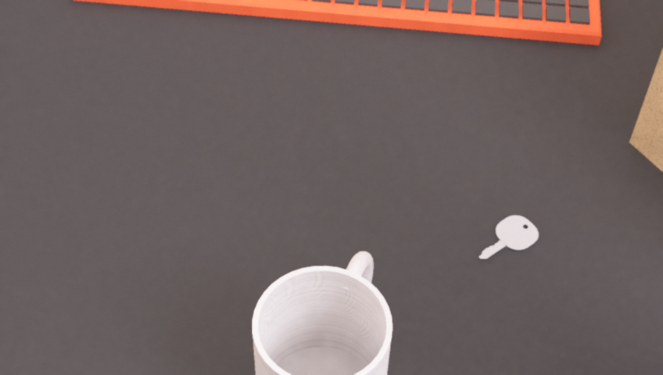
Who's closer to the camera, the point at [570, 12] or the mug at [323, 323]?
The mug at [323, 323]
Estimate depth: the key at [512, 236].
Approximately 77.5 centimeters
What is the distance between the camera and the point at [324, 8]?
Approximately 89.7 centimeters
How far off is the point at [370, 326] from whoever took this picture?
Approximately 66.7 centimeters
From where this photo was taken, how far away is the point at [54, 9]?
Approximately 91.1 centimeters
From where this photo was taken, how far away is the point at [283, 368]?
Approximately 70.6 centimeters
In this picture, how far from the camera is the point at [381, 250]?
Approximately 76.9 centimeters
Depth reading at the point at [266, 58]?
Approximately 88.1 centimeters
